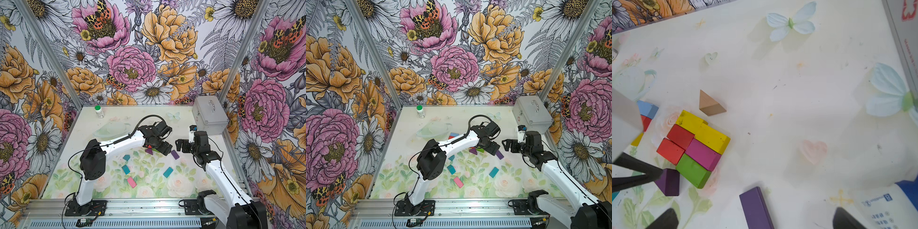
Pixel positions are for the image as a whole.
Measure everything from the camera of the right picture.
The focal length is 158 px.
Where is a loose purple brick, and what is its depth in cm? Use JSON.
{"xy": [755, 215], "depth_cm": 21.0}
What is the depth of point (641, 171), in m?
0.18
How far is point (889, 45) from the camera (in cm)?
24.7
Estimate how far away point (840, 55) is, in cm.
26.7
